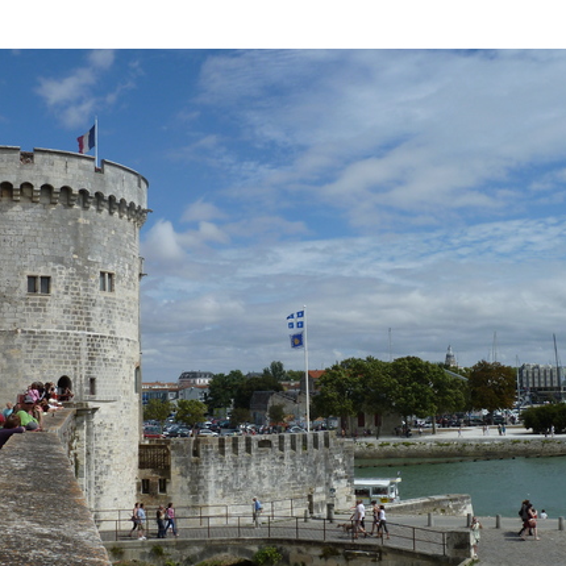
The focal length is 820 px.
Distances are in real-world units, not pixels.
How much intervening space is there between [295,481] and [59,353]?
1165 cm

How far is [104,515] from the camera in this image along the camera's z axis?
80.6 feet

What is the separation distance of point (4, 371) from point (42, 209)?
4616mm

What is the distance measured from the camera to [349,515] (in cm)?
3083

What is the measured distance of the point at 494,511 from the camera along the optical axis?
39.0 metres

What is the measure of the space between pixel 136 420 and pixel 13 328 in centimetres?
585

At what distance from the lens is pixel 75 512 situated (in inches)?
240

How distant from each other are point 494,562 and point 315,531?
5.79m

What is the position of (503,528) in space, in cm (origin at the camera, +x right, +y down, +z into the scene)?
(696, 775, 2575)

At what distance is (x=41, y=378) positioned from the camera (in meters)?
22.8

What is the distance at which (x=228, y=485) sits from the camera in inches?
1124

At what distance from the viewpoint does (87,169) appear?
941 inches

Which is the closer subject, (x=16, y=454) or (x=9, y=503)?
(x=9, y=503)

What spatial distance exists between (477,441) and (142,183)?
192 ft

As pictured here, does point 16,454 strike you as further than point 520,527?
No

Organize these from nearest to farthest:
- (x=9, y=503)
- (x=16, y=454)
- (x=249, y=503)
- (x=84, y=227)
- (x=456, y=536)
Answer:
(x=9, y=503)
(x=16, y=454)
(x=456, y=536)
(x=84, y=227)
(x=249, y=503)

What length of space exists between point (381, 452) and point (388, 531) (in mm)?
55098

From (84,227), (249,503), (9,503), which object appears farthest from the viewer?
(249,503)

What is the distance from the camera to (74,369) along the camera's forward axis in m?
23.4

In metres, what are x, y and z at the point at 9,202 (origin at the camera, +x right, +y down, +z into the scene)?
(-7.54, -2.23, 22.84)

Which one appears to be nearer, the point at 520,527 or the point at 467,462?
the point at 520,527

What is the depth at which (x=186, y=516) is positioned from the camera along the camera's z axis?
27.4 meters

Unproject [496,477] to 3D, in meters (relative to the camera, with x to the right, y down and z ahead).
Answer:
(14.67, 13.31, 56.04)
